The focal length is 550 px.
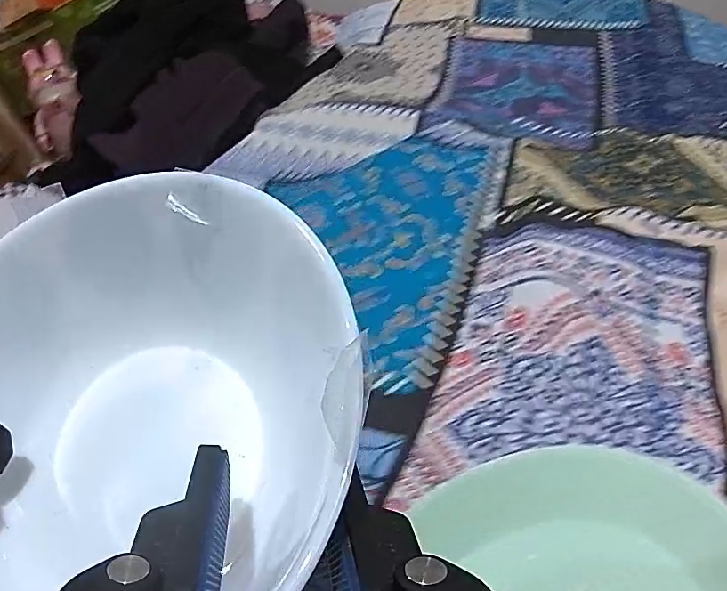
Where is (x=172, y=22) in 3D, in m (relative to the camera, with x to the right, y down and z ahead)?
(-0.236, -0.366, 0.632)

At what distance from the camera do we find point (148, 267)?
0.139 m

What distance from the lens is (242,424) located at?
0.425 ft

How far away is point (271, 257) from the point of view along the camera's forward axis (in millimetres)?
126

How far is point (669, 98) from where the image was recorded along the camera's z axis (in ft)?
1.600

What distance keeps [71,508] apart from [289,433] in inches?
2.50

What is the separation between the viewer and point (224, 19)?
2.230 feet

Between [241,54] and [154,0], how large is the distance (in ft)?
0.517

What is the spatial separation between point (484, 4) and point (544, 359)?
61.1 centimetres

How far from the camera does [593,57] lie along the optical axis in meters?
0.592

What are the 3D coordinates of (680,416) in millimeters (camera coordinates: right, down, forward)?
(159, 55, 235)

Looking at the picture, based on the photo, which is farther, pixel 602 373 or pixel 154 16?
pixel 154 16

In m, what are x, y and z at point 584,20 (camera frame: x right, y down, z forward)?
(0.304, -0.361, 0.622)

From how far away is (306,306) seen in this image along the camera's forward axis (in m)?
0.120

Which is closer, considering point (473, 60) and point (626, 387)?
point (626, 387)

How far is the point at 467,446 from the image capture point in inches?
9.59

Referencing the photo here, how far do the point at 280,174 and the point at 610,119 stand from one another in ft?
1.137

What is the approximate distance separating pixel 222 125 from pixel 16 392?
0.536 metres

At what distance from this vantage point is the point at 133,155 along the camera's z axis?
57.1 cm

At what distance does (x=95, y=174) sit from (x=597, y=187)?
0.574m

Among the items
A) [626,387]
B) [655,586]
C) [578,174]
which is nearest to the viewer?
[655,586]

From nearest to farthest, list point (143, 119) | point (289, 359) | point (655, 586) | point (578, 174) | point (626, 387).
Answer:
point (289, 359), point (655, 586), point (626, 387), point (578, 174), point (143, 119)

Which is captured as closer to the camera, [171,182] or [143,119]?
[171,182]
